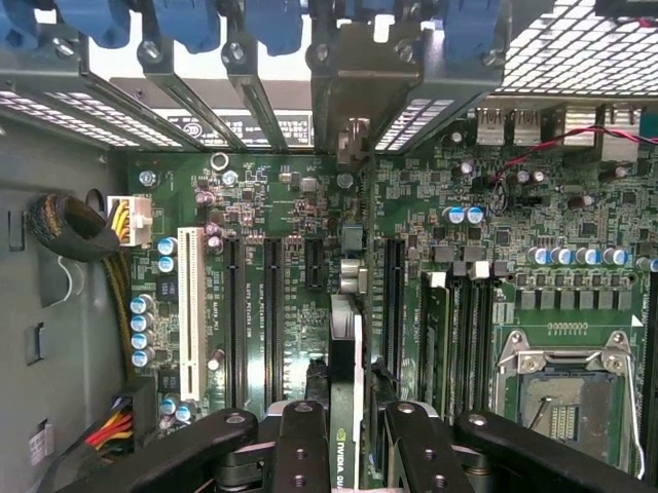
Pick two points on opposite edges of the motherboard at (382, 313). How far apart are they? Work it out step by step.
True size ≈ 26.8 cm
Opposite edges: (138, 320), (647, 306)
Size in the image = √((647 − 138)² + (320 − 306)²) = 509 px
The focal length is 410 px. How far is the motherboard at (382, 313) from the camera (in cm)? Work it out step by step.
Depth = focal length × true size ÷ size in the image = 410 × 26.8 ÷ 509 = 21.6 cm
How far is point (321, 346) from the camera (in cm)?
21.2
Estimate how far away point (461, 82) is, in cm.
9.9
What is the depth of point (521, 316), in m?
0.214
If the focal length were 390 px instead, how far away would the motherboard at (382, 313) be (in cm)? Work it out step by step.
Depth = focal length × true size ÷ size in the image = 390 × 26.8 ÷ 509 = 20.5 cm
